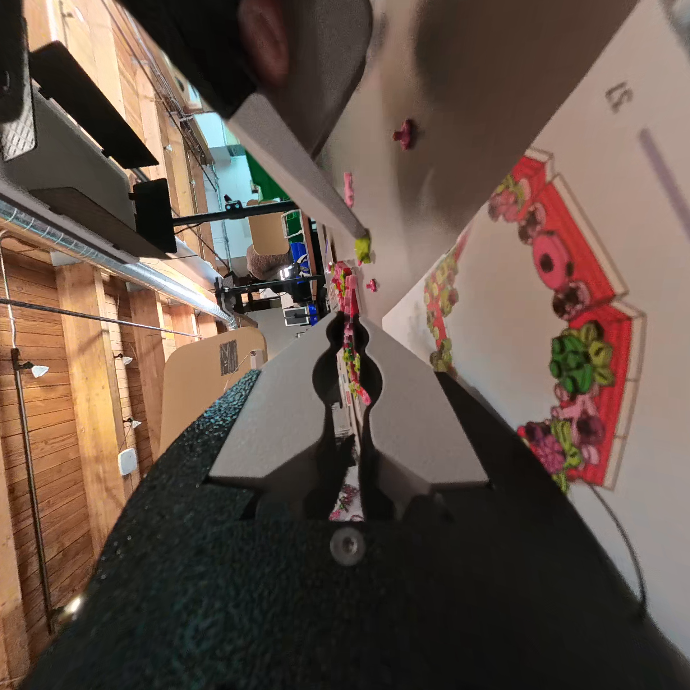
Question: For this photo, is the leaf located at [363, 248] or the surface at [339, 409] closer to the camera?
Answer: It looks like the leaf located at [363, 248] is nearer.

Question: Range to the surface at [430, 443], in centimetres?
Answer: It's roughly 7.2 centimetres from the lens.

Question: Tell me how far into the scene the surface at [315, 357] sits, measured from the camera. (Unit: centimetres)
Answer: 10.2 centimetres or so.

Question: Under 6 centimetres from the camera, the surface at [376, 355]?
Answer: No.

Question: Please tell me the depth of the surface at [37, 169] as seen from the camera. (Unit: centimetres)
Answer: Roughly 41.4 centimetres.

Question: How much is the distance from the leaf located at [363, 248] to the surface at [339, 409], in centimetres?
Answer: roughly 200.3 centimetres

